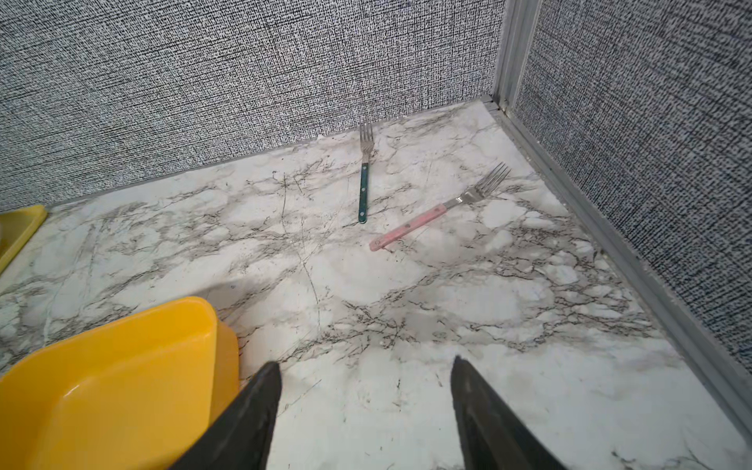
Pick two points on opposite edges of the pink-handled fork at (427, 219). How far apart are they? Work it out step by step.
Physical span ~ 23.1 cm
Opposite edges: (379, 249), (510, 169)
Span in the image = sqrt((510 - 379)**2 + (249 - 169)**2) = 153 px
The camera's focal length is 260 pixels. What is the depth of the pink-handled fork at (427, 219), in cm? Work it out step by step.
Depth = focal length * physical span / span in the image = 260 * 23.1 / 153 = 39.3 cm
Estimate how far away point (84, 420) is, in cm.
28.9
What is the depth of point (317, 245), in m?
0.382
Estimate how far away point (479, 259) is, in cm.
32.4
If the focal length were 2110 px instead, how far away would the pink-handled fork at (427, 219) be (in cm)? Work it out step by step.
Depth = focal length * physical span / span in the image = 2110 * 23.1 / 153 = 318.6 cm
